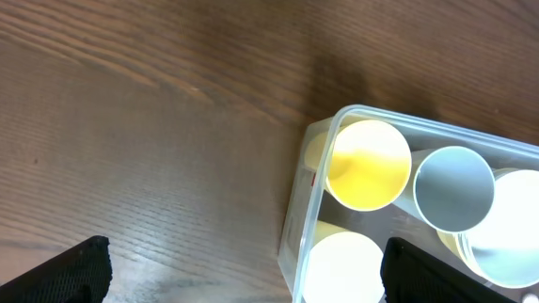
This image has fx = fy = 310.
distance left right from fingers to the container @ x=387, y=223? Answer in inches. Just the number. Use signs: + is right.
+6.6
I need the approach-axis distance from the fingertips to the yellow cup @ x=370, y=162. Answer in inches. Just the number.
7.6
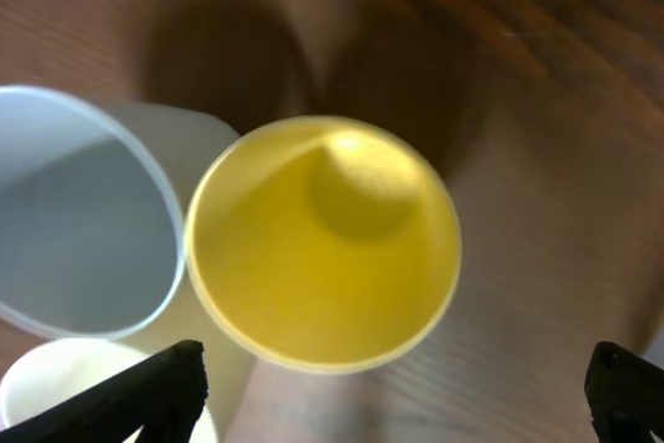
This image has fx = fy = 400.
distance left right from fingers to the yellow cup? Answer in inches. Just the number. Use signs: + is right.
-1.2
I need the approach-axis distance from the fingertips to the yellow cup. Answer in inches. Just the number.
3.8
